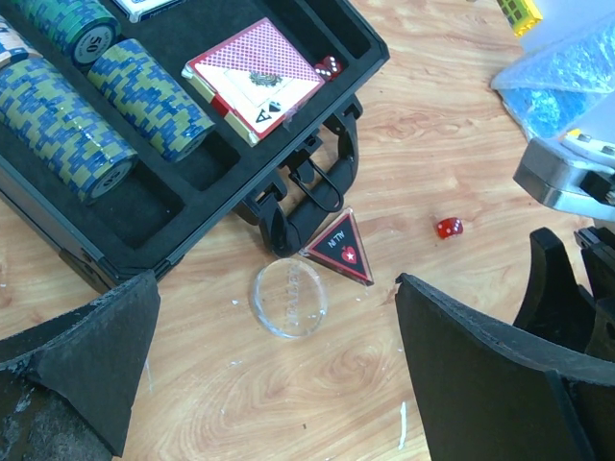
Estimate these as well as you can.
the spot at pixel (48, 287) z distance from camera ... 0.223 meters
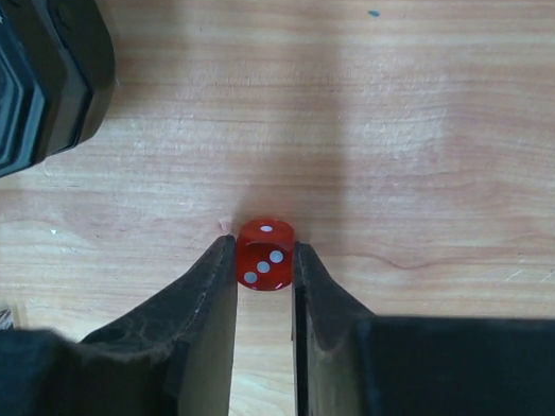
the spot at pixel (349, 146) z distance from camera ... 0.141 meters
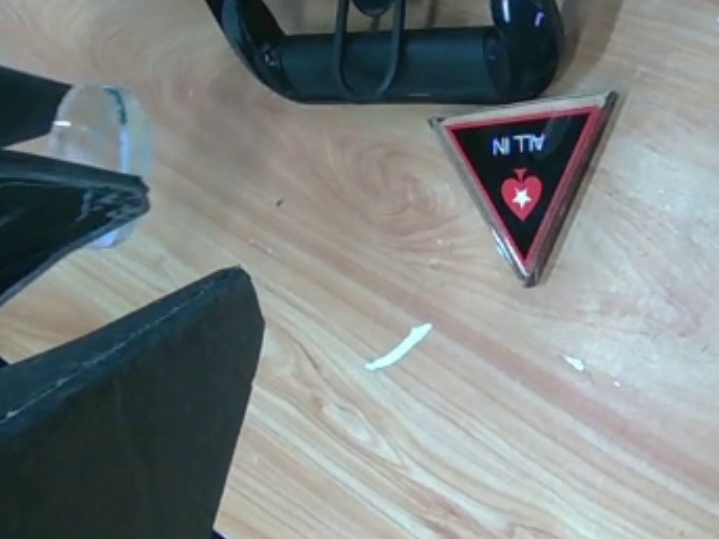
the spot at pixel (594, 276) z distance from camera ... 0.286 meters
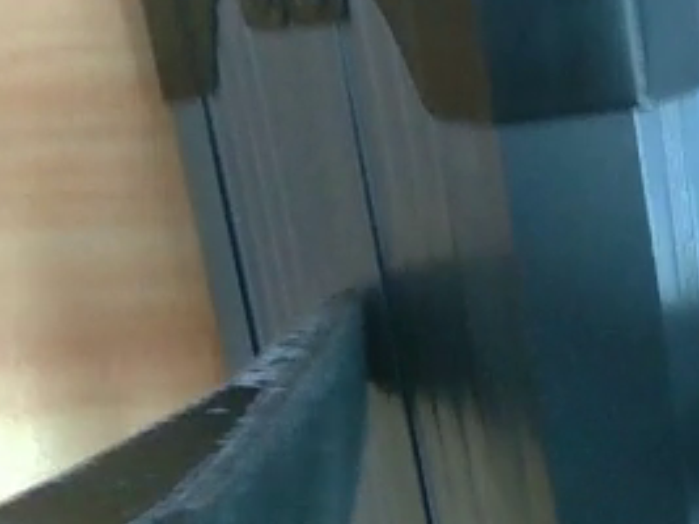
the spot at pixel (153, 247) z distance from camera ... 0.196 meters
